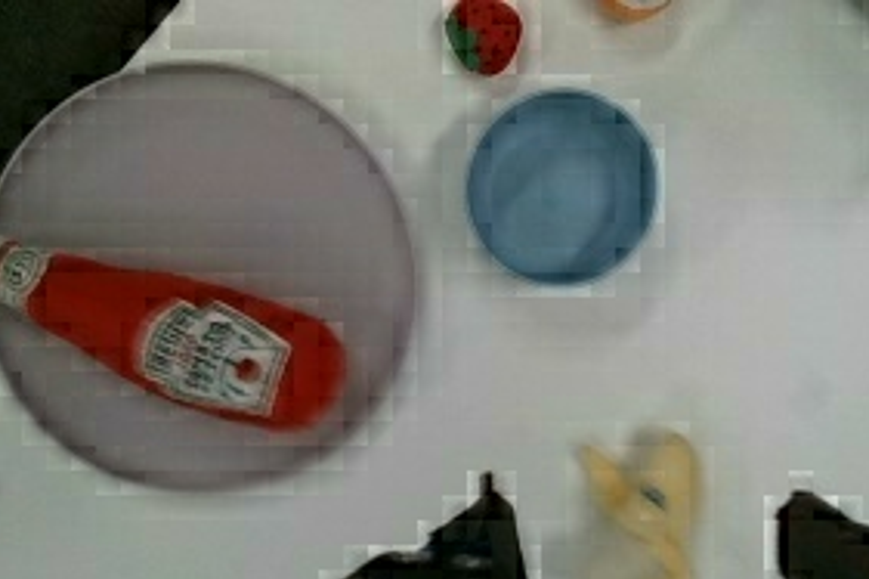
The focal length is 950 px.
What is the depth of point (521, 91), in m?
0.57
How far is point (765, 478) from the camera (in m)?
0.57
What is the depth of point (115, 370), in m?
0.54
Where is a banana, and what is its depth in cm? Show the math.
Pixel: (650, 543)
Edges: (580, 528), (694, 532)
Size in the image = sqrt((694 - 580)^2 + (532 - 528)^2) = 114 px
Real size ≈ 6.9 cm
Distance = focal length * real size / size in the image = 950 * 6.9 / 114 = 57.5 cm
